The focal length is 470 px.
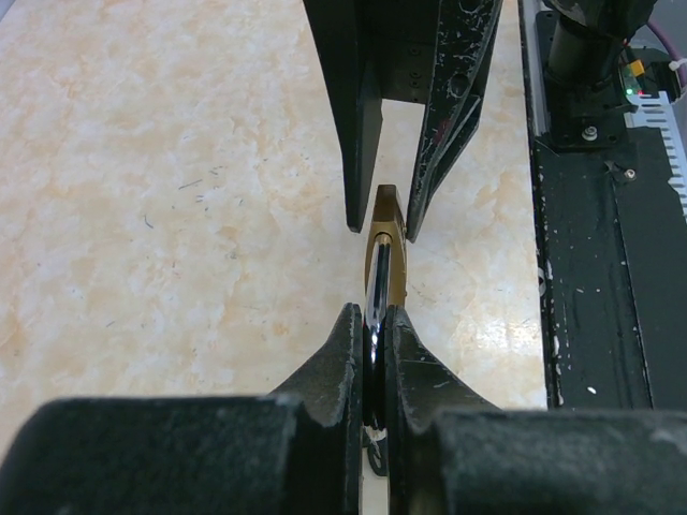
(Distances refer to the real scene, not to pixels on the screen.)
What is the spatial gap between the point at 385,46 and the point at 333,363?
163 millimetres

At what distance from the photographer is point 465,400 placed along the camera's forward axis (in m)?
0.075

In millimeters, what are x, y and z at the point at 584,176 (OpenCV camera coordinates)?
(216, -73, 400)

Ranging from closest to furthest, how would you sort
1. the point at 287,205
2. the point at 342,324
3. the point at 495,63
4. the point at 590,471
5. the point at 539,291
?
1. the point at 590,471
2. the point at 342,324
3. the point at 539,291
4. the point at 287,205
5. the point at 495,63

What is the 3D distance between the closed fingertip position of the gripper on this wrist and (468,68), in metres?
0.105

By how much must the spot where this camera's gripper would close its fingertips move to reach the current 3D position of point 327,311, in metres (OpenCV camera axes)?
(-0.023, 0.025, 0.236)

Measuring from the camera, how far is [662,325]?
32.6 cm

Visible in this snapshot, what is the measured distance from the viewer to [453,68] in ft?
0.590

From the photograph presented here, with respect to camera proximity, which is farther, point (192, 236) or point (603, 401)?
point (192, 236)

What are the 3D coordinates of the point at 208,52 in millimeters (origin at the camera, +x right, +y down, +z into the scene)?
(-163, -249, 573)

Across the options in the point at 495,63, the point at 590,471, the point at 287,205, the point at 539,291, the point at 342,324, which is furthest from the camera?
the point at 495,63

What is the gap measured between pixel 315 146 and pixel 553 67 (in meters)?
0.247

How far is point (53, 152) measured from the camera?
53.1cm

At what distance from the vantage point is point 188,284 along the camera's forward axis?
1.376 ft

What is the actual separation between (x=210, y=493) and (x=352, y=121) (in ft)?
0.624

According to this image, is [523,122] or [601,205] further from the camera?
[523,122]

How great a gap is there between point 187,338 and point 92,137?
285mm

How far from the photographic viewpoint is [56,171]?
516 millimetres

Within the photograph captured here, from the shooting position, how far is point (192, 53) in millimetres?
578

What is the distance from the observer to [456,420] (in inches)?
1.49

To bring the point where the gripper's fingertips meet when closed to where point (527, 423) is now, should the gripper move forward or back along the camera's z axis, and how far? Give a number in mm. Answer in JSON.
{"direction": "back", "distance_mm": 116}

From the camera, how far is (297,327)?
38.2cm

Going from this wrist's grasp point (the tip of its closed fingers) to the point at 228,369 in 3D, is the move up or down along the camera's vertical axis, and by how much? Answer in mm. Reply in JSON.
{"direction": "down", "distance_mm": 70}

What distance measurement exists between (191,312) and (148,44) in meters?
0.389

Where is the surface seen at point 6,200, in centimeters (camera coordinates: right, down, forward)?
(-35.1, -6.0, 50.7)

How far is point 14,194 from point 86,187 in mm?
81

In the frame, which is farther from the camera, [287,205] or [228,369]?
[287,205]
